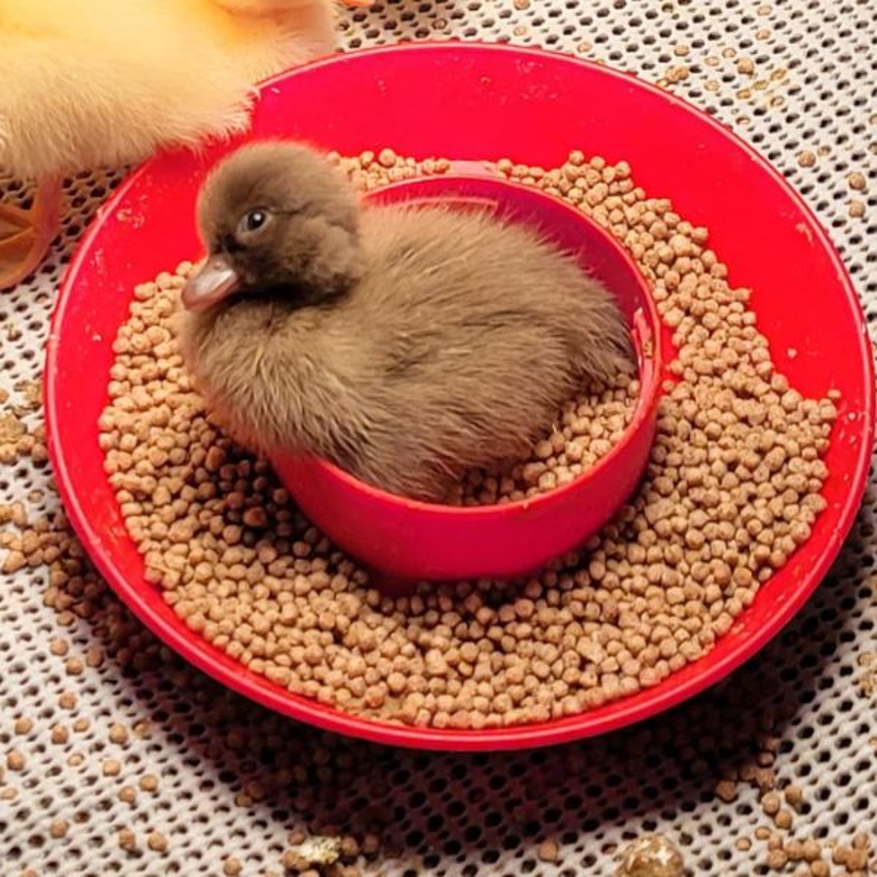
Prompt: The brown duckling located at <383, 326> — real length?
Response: around 12.0 centimeters

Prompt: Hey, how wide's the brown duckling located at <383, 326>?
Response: around 7.5 centimeters

